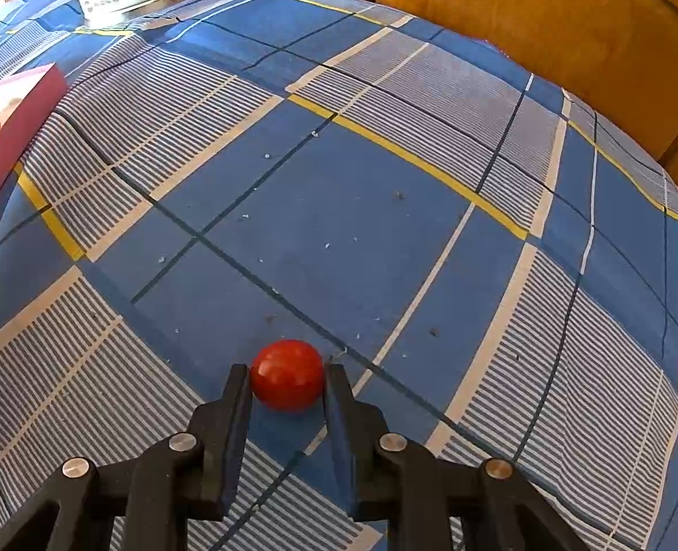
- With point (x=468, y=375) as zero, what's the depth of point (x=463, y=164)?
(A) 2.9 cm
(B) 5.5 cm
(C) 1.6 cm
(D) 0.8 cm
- (B)
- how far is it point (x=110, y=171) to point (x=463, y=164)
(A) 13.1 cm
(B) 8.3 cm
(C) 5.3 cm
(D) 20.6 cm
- (D)
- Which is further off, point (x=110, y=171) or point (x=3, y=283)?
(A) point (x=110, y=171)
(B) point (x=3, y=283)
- (A)
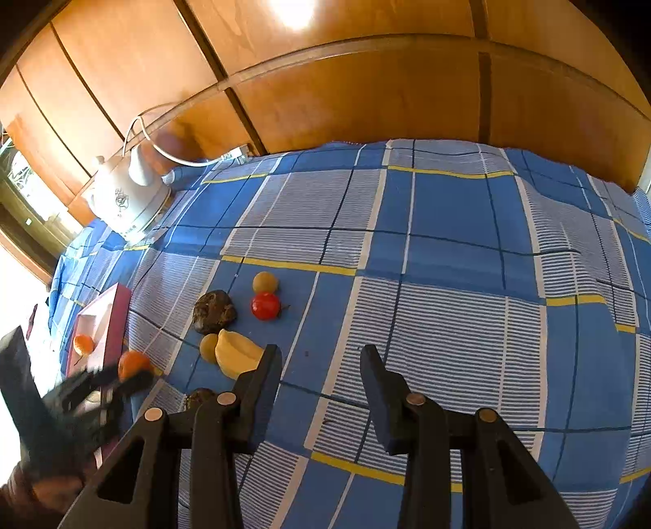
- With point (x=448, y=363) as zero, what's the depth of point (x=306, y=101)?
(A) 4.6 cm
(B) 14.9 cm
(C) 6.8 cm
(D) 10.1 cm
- (B)
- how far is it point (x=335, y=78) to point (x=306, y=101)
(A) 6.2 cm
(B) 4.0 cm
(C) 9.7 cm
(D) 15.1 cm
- (A)
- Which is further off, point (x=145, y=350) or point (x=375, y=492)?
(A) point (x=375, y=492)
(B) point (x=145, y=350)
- (B)
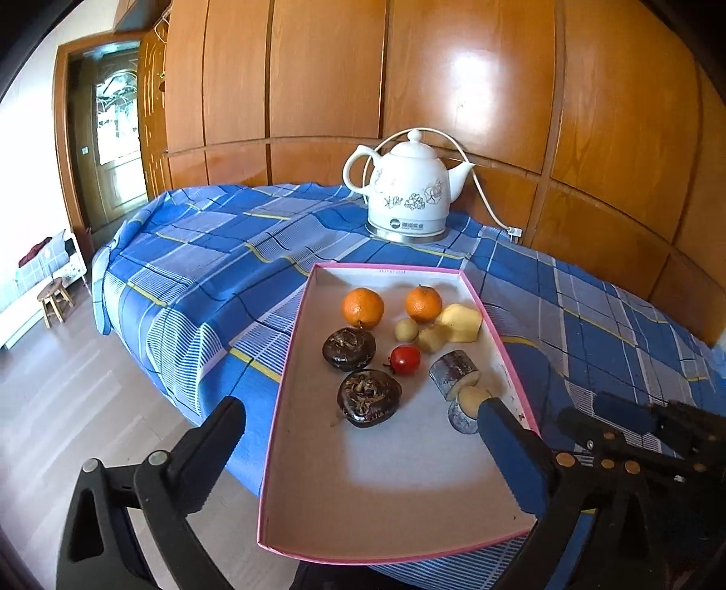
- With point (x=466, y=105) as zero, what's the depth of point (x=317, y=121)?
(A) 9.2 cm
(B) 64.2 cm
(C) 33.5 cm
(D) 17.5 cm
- (D)
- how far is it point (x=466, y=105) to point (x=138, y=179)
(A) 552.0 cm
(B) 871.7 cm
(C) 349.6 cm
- (C)
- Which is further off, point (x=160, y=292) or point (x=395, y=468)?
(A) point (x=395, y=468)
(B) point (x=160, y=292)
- (B)
